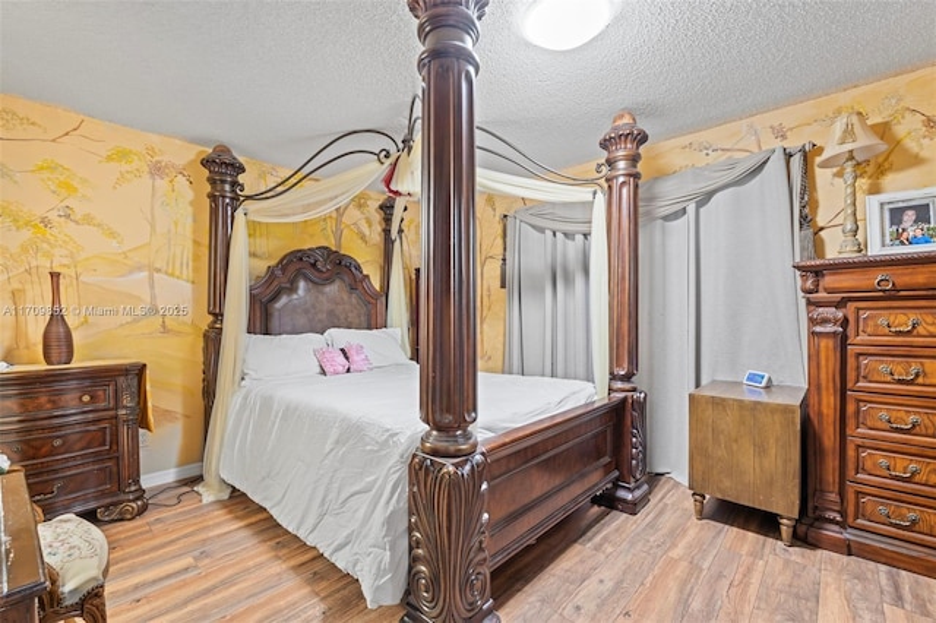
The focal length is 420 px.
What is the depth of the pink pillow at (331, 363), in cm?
320.5
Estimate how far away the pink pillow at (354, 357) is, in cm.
337.1
